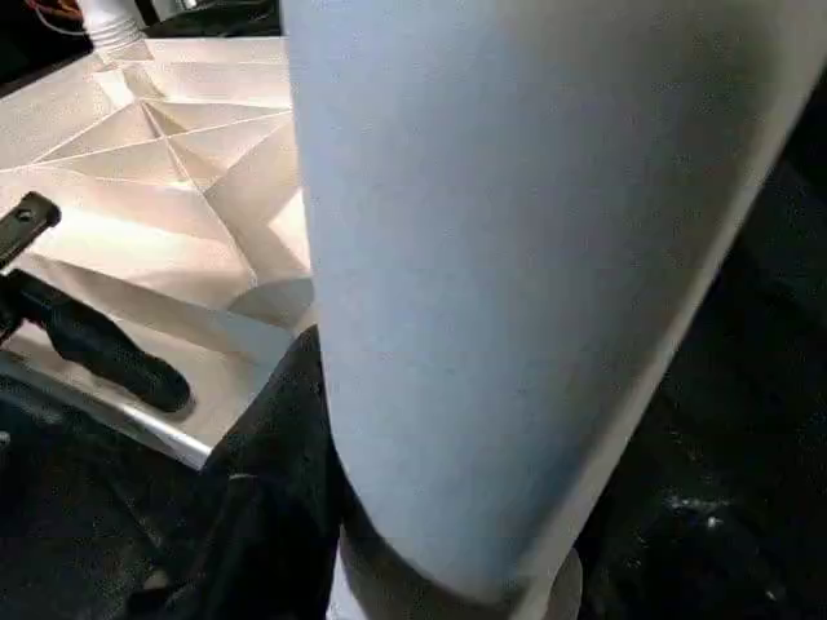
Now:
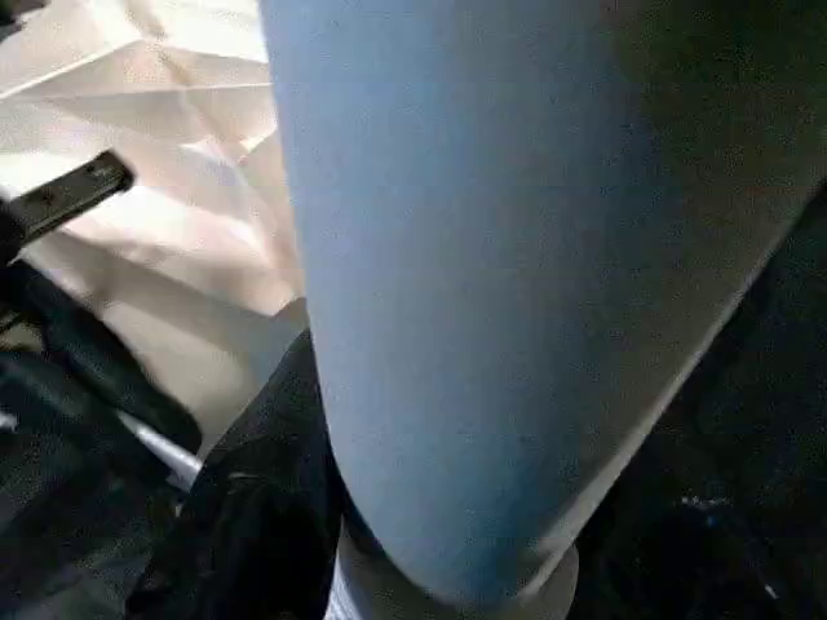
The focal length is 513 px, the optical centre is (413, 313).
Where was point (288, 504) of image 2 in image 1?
on the gripper
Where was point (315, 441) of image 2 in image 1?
on the gripper
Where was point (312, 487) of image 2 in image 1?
on the gripper
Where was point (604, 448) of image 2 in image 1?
on the gripper
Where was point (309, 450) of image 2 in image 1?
on the gripper
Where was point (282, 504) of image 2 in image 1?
on the gripper
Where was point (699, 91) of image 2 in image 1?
on the gripper
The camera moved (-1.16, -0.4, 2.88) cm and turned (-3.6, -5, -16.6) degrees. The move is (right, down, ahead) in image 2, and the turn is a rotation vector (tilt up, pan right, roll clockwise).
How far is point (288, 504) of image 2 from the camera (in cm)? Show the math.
Match in image 1: it moves with the camera, so can't triangulate
Depth by eye ≈ 6.3 cm
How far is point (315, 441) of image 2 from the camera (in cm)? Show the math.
Match in image 1: it moves with the camera, so can't triangulate
Depth by eye ≈ 7.1 cm
